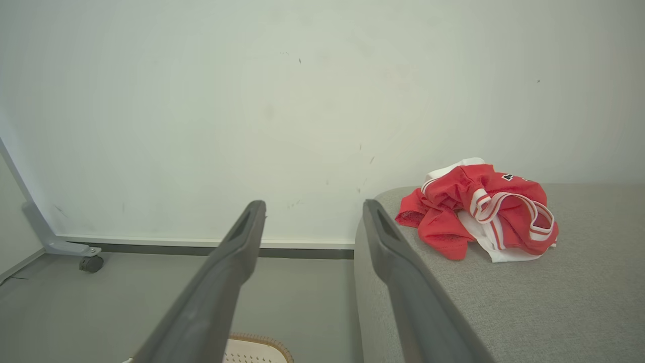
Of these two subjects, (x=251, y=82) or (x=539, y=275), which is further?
(x=251, y=82)

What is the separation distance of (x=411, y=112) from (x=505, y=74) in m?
0.217

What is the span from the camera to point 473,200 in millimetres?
294

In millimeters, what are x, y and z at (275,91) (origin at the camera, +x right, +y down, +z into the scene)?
(-117, -267, 593)

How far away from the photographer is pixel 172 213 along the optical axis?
0.780 metres

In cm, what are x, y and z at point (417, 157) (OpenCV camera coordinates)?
(24.6, -11.4, 64.2)

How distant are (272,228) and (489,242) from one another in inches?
23.55

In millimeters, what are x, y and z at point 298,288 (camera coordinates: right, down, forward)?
(-76, 259, 728)

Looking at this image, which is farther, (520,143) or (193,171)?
(193,171)

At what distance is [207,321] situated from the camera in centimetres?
6.1

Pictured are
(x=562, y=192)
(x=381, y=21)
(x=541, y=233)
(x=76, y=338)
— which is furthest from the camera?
(x=76, y=338)

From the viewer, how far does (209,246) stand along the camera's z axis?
2.695 feet

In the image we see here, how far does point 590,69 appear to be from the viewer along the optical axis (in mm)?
515

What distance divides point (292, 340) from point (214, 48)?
0.714 meters

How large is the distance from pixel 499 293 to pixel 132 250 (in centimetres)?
107.1

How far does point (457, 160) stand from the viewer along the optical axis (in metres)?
0.636

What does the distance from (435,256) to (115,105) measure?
84.0 centimetres

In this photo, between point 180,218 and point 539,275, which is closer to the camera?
point 539,275

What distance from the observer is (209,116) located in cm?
63.2

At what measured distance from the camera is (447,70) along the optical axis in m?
0.544

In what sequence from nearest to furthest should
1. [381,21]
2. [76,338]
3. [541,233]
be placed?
[541,233] < [381,21] < [76,338]

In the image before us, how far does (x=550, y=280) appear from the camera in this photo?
0.269 meters

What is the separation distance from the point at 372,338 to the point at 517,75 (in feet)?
2.084
